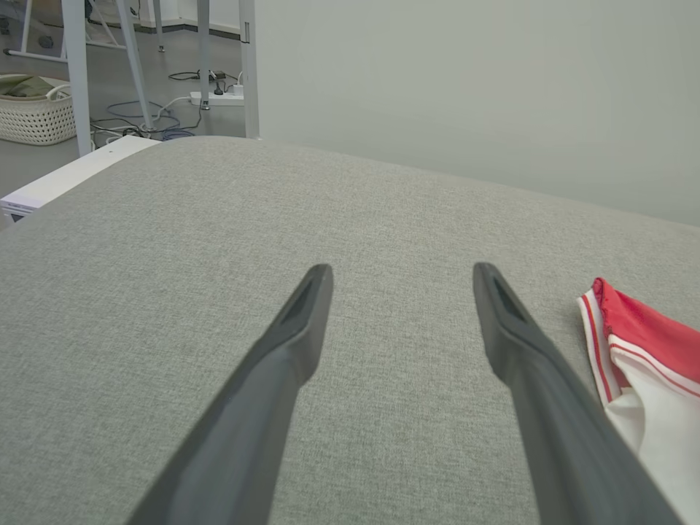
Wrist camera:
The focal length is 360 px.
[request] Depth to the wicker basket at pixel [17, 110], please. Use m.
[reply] I'd estimate 1.017 metres.
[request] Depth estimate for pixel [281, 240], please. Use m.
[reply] Estimated at 0.303 metres.
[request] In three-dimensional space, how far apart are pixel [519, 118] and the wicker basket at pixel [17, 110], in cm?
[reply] Straight line: 130.2 centimetres.
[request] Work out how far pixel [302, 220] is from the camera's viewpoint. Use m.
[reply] Estimated at 0.329 metres.
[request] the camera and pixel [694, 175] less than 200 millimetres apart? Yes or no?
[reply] no
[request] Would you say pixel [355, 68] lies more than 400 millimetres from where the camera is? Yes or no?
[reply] yes
